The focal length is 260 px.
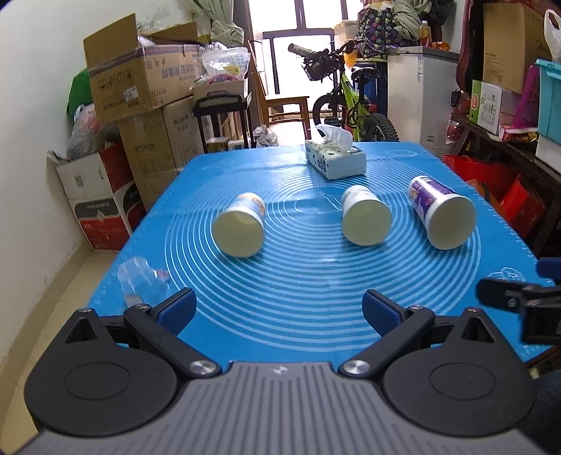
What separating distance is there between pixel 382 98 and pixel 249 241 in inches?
79.83

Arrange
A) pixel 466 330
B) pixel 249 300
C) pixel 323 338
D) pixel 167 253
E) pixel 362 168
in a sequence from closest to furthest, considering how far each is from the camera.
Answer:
pixel 466 330, pixel 323 338, pixel 249 300, pixel 167 253, pixel 362 168

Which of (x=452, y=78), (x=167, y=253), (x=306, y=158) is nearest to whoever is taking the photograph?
(x=167, y=253)

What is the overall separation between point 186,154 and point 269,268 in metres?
0.794

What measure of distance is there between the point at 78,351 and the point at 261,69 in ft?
8.918

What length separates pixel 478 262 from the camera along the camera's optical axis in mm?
278

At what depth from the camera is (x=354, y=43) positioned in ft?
4.074

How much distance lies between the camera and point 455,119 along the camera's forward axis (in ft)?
3.466

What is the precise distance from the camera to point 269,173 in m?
0.558

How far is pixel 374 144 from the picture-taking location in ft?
2.205

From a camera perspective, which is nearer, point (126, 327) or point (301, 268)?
point (126, 327)

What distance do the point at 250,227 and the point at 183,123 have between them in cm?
77.0

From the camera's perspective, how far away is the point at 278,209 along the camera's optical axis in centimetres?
43.2

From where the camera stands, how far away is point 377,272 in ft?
0.969

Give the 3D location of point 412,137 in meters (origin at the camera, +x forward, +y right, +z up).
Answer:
(1.444, 0.829, 0.583)

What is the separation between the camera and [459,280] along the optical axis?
0.860 feet

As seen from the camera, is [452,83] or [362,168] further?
[452,83]

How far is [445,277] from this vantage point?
27.1cm

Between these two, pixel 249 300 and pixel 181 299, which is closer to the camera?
pixel 181 299

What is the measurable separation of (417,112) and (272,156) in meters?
1.180

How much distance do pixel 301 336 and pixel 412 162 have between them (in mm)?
510

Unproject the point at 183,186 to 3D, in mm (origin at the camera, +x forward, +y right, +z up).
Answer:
(560, -223, 98)

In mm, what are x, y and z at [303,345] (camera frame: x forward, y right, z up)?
(230, 20, -110)
